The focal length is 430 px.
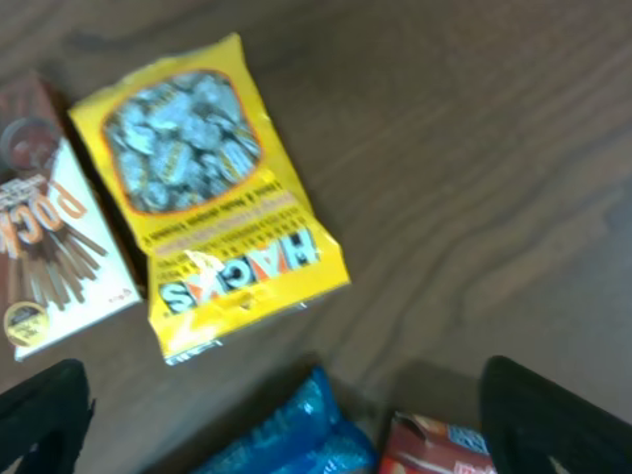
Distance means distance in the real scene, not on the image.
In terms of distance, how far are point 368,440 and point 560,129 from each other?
0.215 m

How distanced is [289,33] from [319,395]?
0.217m

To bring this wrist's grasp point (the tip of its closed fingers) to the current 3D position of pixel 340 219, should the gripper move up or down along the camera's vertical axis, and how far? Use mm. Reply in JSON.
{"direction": "up", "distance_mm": 45}

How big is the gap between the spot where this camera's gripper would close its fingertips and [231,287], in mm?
144

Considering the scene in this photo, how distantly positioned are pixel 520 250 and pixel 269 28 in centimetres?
20.5

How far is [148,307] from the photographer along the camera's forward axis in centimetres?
25.2

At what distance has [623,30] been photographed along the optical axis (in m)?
0.276

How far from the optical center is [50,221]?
224 mm

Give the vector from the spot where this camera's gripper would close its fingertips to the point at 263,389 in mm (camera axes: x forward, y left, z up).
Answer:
(158, 22, -56)

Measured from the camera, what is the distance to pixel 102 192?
247mm

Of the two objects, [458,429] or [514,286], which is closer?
[458,429]

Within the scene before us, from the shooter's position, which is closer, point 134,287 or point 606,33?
point 134,287

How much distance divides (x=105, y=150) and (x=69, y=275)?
73mm

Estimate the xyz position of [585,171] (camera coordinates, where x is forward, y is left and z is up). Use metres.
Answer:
(0.269, -0.161, 0.039)

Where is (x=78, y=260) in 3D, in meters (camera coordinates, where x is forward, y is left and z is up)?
(0.225, 0.131, -0.013)

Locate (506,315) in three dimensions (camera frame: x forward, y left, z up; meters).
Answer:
(0.262, -0.111, -0.046)

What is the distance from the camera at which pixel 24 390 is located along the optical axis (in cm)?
7.2

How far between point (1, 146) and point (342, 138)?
0.650 feet

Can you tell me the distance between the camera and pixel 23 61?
0.257m

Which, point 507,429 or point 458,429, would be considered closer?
point 507,429

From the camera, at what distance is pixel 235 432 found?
250mm

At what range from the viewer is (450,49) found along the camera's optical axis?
0.886 feet

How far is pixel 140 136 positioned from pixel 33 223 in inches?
3.00

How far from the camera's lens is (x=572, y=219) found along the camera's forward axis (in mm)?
267

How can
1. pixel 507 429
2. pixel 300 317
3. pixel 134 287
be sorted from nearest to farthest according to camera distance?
pixel 507 429, pixel 134 287, pixel 300 317

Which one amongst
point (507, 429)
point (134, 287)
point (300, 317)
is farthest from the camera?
point (300, 317)

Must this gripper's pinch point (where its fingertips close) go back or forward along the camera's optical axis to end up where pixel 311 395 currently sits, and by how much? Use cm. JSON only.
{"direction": "forward", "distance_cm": 13.6}
